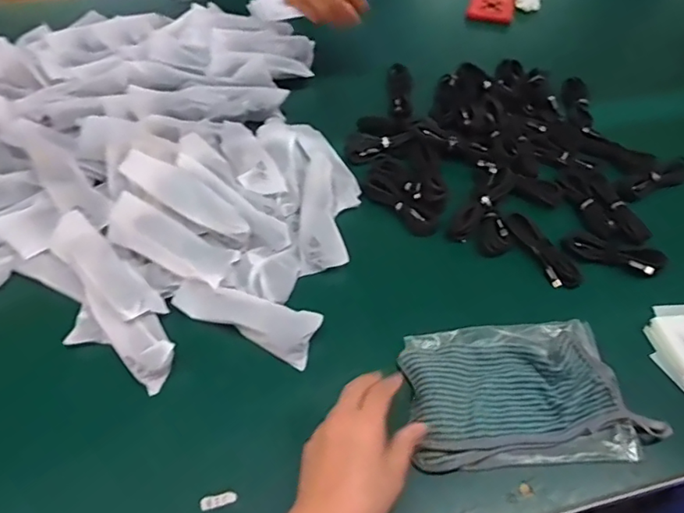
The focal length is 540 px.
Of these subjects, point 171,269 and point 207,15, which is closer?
point 171,269

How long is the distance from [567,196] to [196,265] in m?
0.459

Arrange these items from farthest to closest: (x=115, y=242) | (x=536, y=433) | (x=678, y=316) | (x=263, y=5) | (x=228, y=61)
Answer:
1. (x=263, y=5)
2. (x=228, y=61)
3. (x=115, y=242)
4. (x=678, y=316)
5. (x=536, y=433)

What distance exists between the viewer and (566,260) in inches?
23.92

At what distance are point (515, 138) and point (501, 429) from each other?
39.1 centimetres

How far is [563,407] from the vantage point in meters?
0.506

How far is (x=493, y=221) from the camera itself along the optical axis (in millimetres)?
642

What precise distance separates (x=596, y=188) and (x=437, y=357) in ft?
1.071

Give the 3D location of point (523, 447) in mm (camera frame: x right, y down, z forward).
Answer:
(168, 176, 487)

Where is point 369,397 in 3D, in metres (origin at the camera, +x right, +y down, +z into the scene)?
(0.023, 0.113, 0.434)

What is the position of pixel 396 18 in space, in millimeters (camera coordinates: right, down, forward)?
(110, -476, 1073)

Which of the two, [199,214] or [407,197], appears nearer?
[199,214]

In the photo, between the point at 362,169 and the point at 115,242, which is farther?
the point at 362,169

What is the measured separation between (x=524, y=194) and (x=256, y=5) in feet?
2.037

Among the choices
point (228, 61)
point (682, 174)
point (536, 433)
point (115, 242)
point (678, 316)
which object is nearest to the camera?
point (536, 433)

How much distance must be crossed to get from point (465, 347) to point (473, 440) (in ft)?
0.308

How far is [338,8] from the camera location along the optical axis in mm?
789

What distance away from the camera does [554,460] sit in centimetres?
47.9

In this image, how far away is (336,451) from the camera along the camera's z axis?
39.1 cm

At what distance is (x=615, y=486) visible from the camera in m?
0.472

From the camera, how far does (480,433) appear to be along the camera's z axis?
494mm

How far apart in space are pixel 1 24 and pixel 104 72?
3.202 feet

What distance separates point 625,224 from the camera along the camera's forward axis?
621 millimetres
